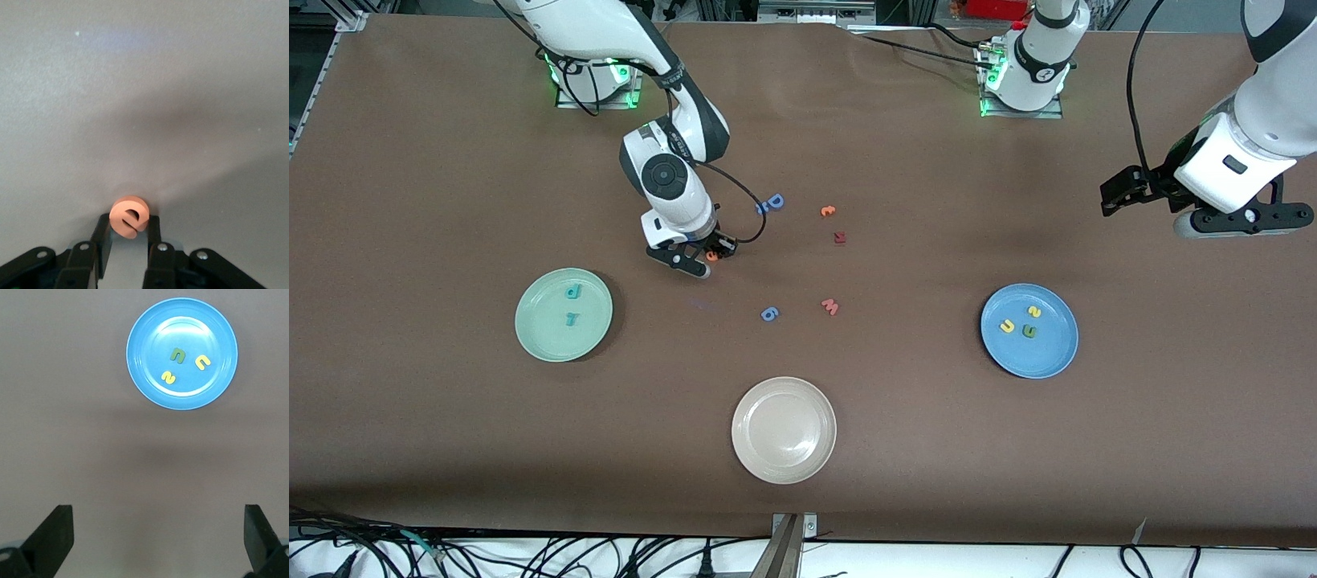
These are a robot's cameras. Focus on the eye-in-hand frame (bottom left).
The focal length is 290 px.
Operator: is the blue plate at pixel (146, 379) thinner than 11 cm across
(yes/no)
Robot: No
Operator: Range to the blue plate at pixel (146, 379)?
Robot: Looks like 0.535 m.
